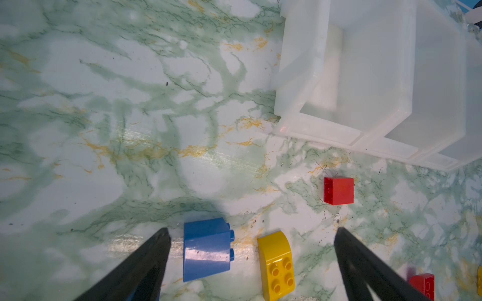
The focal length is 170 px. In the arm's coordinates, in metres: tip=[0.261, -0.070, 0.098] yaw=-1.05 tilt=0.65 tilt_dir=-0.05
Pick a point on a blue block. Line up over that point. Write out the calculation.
Blue block: at (206, 249)
Going straight down, the gripper lands at: (215, 197)
Gap right in the picture ≈ -0.014 m
Gap up in the picture ≈ -0.032 m
Picture right, in the arm's axes = (cos(yaw), sin(yaw)) = (cos(-1.05), sin(-1.05)) = (0.498, -0.867)
Picture up, in the arm's axes = (-sin(yaw), cos(yaw)) = (0.867, 0.498)
Move = gap right × picture right + gap up × picture up = -0.014 × (0.498, -0.867) + (-0.032) × (0.867, 0.498) = (-0.035, -0.004) m
Goal = tip + move = (0.261, -0.070) + (-0.035, -0.004) = (0.226, -0.074) m
Length of the move = √((-0.035)² + (-0.004)²) = 0.035 m
Already lined up (within 0.02 m)? 0.035 ≥ 0.02, so no
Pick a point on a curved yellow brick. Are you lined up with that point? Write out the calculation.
Curved yellow brick: at (276, 263)
Going straight down, the gripper lands at: (215, 197)
Gap right in the picture ≈ 0.062 m
Gap up in the picture ≈ -0.067 m
Picture right, in the arm's axes = (cos(yaw), sin(yaw)) = (cos(-1.05), sin(-1.05)) = (0.498, -0.867)
Picture up, in the arm's axes = (-sin(yaw), cos(yaw)) = (0.867, 0.498)
Move = gap right × picture right + gap up × picture up = 0.062 × (0.498, -0.867) + (-0.067) × (0.867, 0.498) = (-0.027, -0.087) m
Goal = tip + move = (0.261, -0.070) + (-0.027, -0.087) = (0.234, -0.157) m
Length of the move = √((-0.027)² + (-0.087)²) = 0.091 m
Lined up (within 0.02 m)? 0.091 ≥ 0.02, so no
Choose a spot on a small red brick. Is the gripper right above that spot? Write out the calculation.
Small red brick: at (338, 191)
Going straight down, the gripper lands at: (215, 197)
Gap right in the picture ≈ 0.156 m
Gap up in the picture ≈ -0.003 m
Picture right, in the arm's axes = (cos(yaw), sin(yaw)) = (cos(-1.05), sin(-1.05)) = (0.498, -0.867)
Picture up, in the arm's axes = (-sin(yaw), cos(yaw)) = (0.867, 0.498)
Move = gap right × picture right + gap up × picture up = 0.156 × (0.498, -0.867) + (-0.003) × (0.867, 0.498) = (0.075, -0.137) m
Goal = tip + move = (0.261, -0.070) + (0.075, -0.137) = (0.336, -0.207) m
Length of the move = √(0.075² + (-0.137)²) = 0.156 m
Lined up (within 0.02 m)? 0.156 ≥ 0.02, so no
